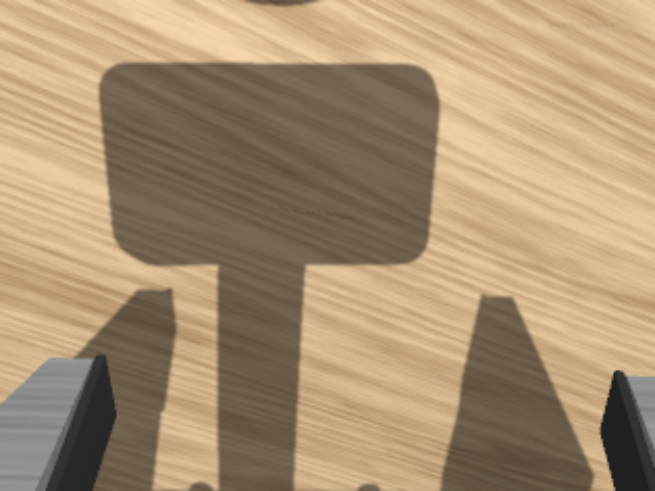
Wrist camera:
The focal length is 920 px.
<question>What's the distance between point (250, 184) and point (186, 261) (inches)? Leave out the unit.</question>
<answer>0.9</answer>
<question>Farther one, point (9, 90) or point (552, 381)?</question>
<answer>point (552, 381)</answer>
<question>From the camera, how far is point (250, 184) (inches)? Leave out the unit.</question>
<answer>7.1</answer>
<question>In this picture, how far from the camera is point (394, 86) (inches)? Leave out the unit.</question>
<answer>6.7</answer>
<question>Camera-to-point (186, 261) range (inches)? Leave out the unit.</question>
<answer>7.5</answer>
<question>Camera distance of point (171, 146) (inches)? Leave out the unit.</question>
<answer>6.9</answer>
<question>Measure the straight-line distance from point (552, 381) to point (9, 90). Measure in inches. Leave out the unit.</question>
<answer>5.2</answer>
